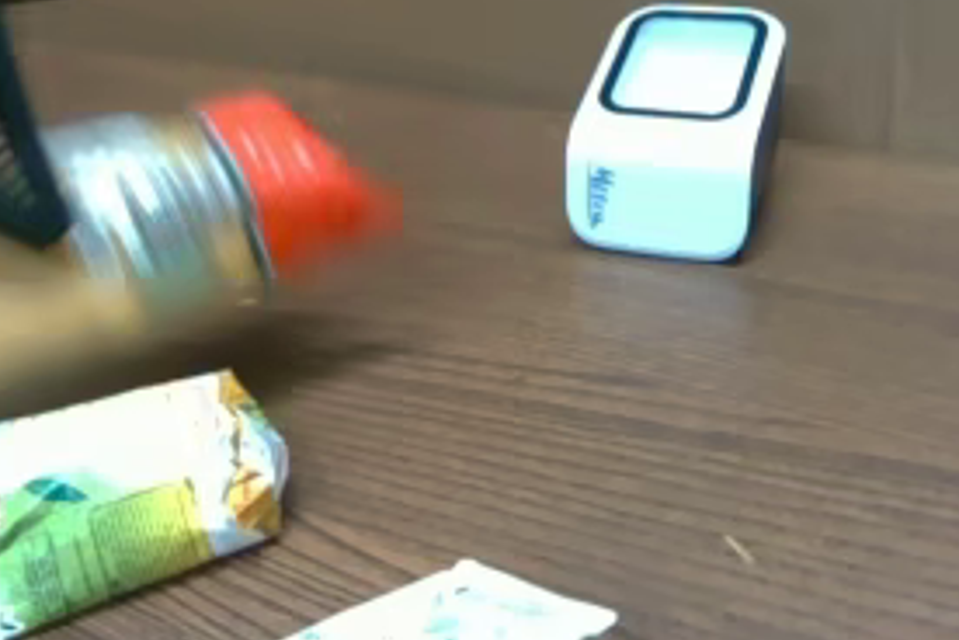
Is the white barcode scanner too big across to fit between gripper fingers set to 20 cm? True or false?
false
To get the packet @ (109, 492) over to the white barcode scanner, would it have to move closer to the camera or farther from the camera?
farther
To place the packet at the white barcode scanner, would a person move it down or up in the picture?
up
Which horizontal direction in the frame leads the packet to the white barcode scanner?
right
